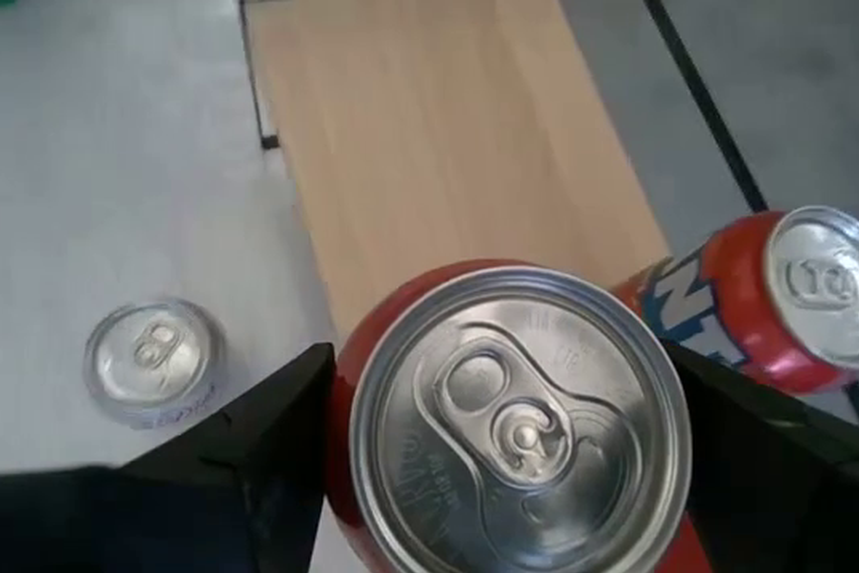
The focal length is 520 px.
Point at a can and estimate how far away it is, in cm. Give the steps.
Position in the image: (781, 301)
Endpoints: (727, 226), (815, 391)
Size in the image = √((815 - 727)² + (391 - 226)²) = 187 px
Real size ≈ 6.2 cm
Distance = focal length × real size / size in the image = 520 × 6.2 / 187 = 17.2 cm
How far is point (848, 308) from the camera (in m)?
0.17
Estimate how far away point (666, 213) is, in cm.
150.8
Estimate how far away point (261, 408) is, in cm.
7.6
